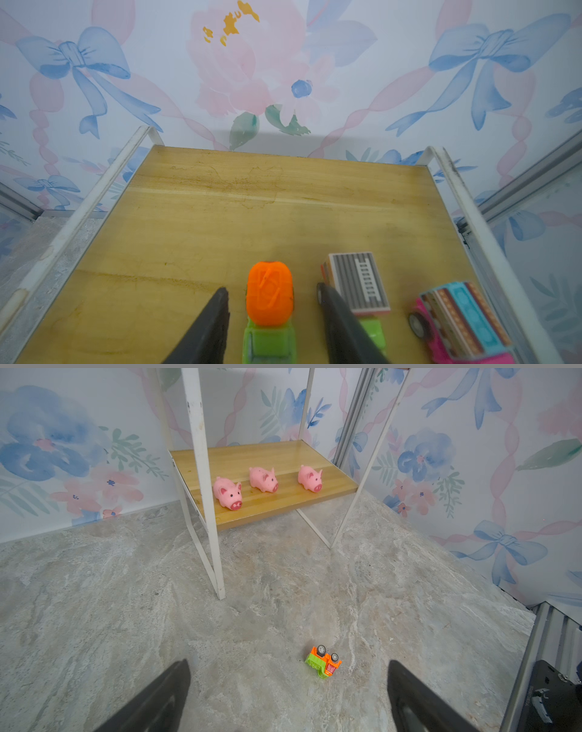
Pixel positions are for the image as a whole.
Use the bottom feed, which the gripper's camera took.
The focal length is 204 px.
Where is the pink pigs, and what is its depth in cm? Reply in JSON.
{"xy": [262, 479], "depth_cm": 30.5}
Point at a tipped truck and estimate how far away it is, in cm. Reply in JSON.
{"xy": [324, 661], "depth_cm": 31.1}
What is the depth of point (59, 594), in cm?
33.1
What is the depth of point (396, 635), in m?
0.39
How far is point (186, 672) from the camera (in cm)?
9.1
